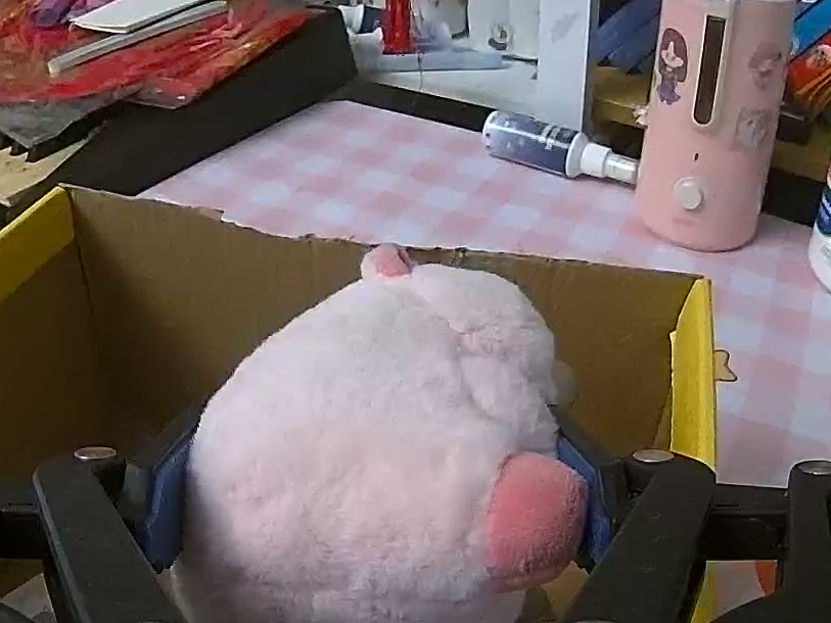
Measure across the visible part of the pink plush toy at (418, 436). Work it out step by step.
Actual size ≈ 5.7 cm
Opposite edges: (191, 445), (560, 432)
Size in pixels = √((560 - 191)² + (445 - 432)²) = 369 px
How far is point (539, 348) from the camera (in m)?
0.130
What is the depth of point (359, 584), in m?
0.095
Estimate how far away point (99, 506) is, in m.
0.082
